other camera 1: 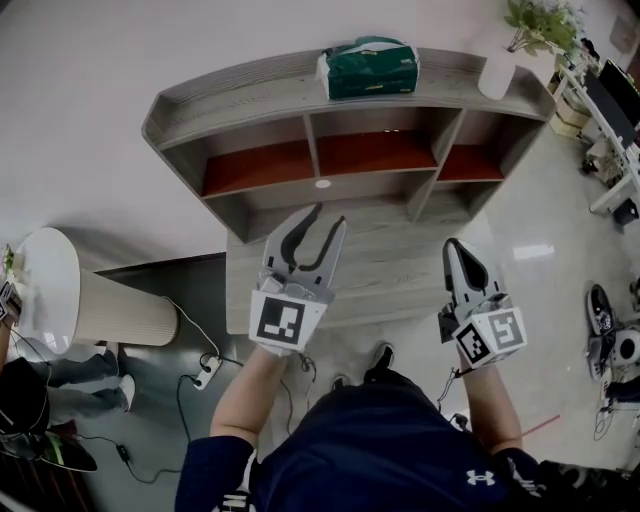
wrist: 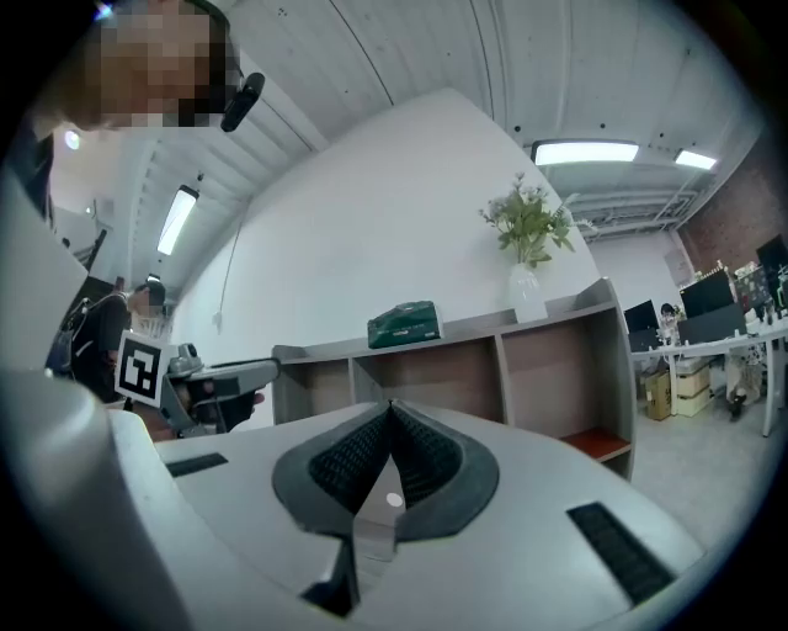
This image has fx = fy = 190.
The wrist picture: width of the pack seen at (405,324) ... 88 millimeters
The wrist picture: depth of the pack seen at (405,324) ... 394 millimeters
